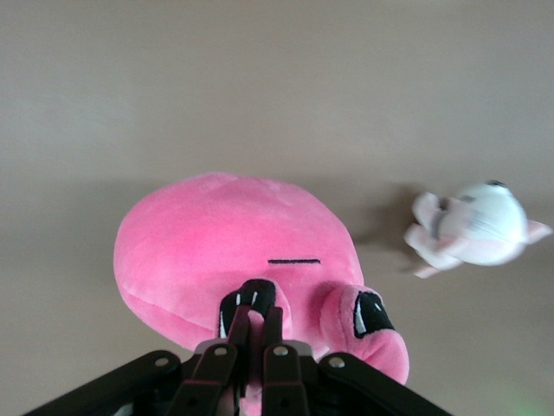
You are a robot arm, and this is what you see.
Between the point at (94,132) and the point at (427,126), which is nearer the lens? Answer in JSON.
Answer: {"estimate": "point at (94,132)"}
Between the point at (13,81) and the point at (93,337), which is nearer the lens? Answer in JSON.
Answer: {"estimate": "point at (13,81)"}
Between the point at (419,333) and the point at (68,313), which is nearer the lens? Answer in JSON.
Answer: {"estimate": "point at (68,313)"}
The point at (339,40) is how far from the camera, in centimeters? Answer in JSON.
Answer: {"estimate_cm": 49}
